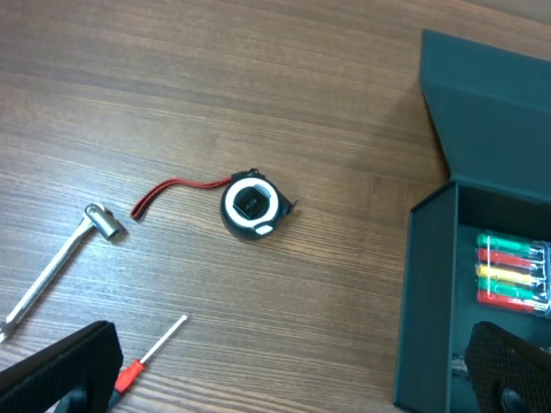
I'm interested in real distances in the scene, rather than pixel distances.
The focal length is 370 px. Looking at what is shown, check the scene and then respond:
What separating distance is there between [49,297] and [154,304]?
0.084 metres

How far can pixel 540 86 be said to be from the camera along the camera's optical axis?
0.434m

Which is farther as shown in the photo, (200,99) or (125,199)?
(200,99)

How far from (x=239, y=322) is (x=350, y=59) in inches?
12.23

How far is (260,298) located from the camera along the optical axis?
329 millimetres

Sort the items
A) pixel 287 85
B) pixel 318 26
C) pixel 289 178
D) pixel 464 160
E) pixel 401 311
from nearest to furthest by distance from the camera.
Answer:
pixel 464 160, pixel 401 311, pixel 289 178, pixel 287 85, pixel 318 26

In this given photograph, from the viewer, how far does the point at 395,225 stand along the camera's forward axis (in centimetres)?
36.1

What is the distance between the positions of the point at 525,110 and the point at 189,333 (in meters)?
0.439

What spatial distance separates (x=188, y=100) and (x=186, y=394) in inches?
10.79

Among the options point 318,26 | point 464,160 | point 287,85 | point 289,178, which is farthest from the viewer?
point 318,26

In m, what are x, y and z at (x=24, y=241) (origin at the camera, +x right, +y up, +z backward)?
(-0.215, -0.030, -0.330)

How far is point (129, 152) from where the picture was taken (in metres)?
0.364

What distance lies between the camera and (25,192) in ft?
1.127

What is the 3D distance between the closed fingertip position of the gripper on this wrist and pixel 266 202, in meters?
0.230

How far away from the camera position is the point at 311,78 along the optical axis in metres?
0.410

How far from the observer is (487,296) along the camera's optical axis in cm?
33.1

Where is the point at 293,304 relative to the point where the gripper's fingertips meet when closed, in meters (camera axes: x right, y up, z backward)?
(0.012, -0.053, -0.234)

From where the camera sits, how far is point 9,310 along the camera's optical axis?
0.311m

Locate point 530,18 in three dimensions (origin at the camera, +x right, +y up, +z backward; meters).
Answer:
(0.338, 0.248, -0.469)

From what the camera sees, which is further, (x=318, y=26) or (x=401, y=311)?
(x=318, y=26)

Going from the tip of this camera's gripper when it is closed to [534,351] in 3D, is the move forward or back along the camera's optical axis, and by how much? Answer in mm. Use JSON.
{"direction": "back", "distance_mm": 24}

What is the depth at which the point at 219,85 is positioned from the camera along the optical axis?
1.303 ft

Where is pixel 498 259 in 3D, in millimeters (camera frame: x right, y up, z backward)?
(214, -51, -343)

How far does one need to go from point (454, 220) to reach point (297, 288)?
0.472 feet

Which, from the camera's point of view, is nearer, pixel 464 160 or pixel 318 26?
pixel 464 160

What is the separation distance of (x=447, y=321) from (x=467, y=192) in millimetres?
112

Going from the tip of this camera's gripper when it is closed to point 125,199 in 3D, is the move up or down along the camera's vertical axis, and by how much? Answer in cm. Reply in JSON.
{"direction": "up", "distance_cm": 4.1}
